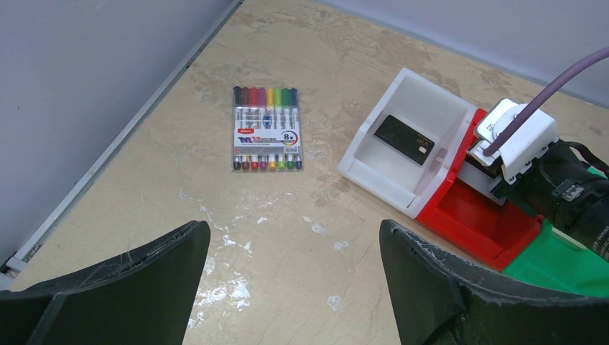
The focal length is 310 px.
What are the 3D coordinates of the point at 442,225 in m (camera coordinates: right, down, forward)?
(0.167, 0.062, 0.385)

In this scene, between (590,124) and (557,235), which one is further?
(590,124)

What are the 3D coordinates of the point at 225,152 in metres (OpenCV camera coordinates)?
(-0.119, -0.032, 0.436)

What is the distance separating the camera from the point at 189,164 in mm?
421

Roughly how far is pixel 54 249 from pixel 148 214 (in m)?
0.103

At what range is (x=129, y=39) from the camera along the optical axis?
43.3 centimetres

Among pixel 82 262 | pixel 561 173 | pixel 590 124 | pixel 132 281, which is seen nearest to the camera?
pixel 132 281

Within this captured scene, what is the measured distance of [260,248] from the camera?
0.381 metres

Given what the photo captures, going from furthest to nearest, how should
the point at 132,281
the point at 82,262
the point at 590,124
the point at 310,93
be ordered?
the point at 590,124 > the point at 310,93 > the point at 82,262 > the point at 132,281

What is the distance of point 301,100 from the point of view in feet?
1.636

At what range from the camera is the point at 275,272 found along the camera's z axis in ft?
1.212

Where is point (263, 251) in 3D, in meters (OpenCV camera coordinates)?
(-0.056, 0.094, 0.379)

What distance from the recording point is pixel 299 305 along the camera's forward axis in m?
0.356

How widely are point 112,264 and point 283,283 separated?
0.296m

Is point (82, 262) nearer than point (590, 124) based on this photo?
Yes

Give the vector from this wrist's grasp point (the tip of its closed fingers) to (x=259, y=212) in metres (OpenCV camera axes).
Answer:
(-0.057, 0.023, 0.254)

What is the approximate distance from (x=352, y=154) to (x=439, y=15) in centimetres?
40.2

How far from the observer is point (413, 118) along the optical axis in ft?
1.649

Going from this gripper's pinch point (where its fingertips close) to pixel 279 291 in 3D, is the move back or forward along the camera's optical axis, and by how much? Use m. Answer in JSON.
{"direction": "forward", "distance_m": 0.212}

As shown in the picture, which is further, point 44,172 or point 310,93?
point 310,93

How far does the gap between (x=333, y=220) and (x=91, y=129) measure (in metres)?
0.356

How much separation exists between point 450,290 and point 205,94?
474mm

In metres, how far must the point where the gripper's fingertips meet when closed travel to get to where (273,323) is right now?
0.243

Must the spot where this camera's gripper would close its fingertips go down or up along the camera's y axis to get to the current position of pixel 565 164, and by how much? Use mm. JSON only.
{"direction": "up", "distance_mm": 36}

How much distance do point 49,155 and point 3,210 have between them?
0.076 m

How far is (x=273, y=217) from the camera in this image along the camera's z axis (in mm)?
401

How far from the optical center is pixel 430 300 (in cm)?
8.8
